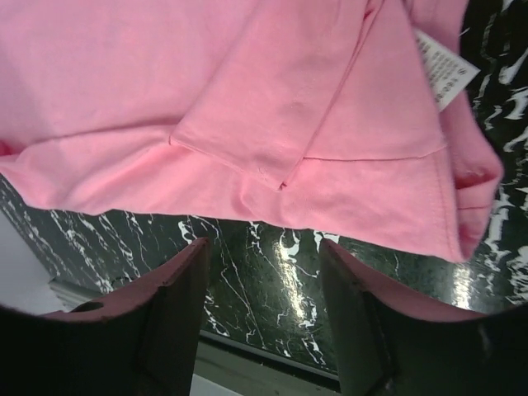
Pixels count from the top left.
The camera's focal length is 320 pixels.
Q1. Would a small rightward shift of the gripper, as seen by the wrist camera, take it away from or toward the little white label at pixel [450, 73]?
A1. Toward.

Q2. Reading the photo left to right like a line of English text, do you come to the little white label at pixel [450, 73] before or after the photo's centre?
A2. After.

